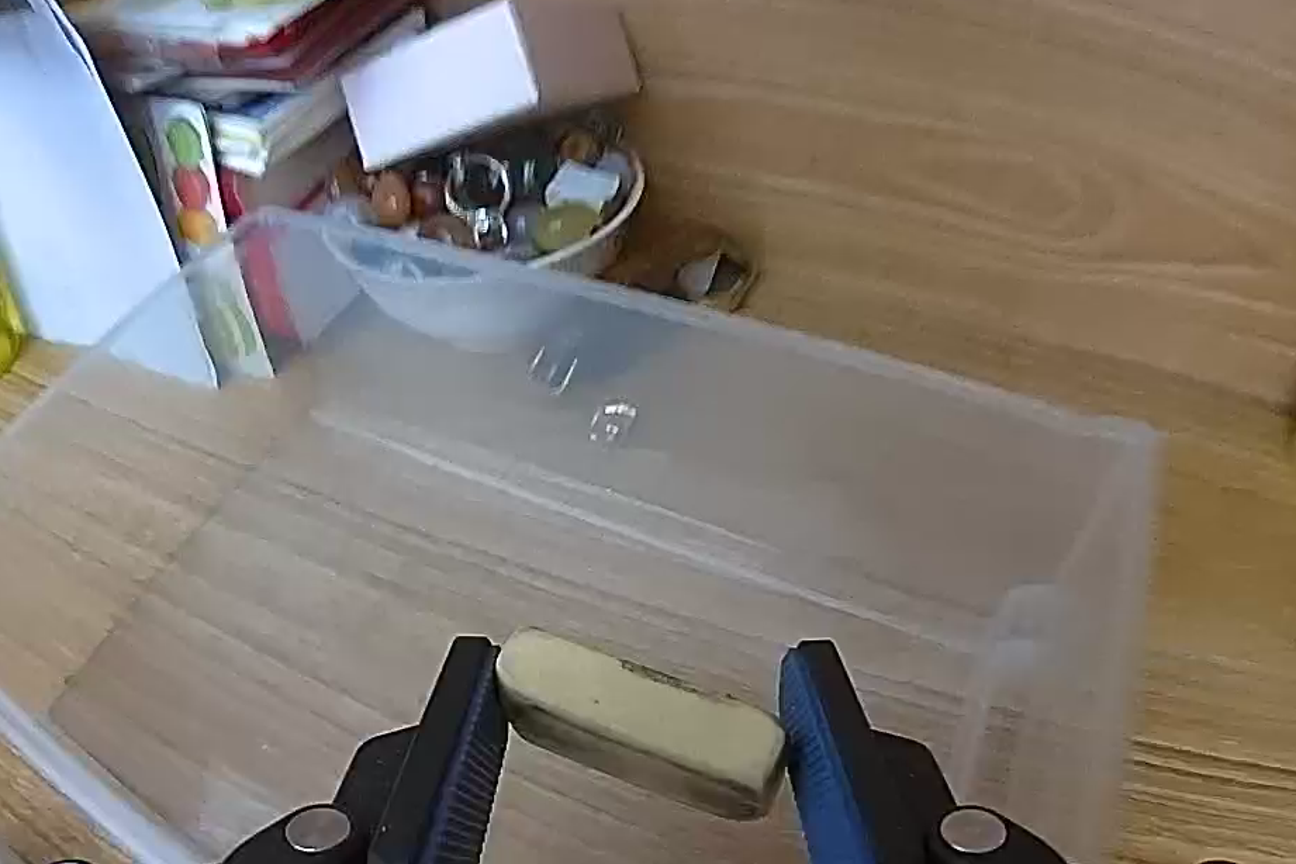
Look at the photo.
true length of the small cream eraser-like block (meters) = 0.038
depth reading for the small cream eraser-like block (meters) = 0.104
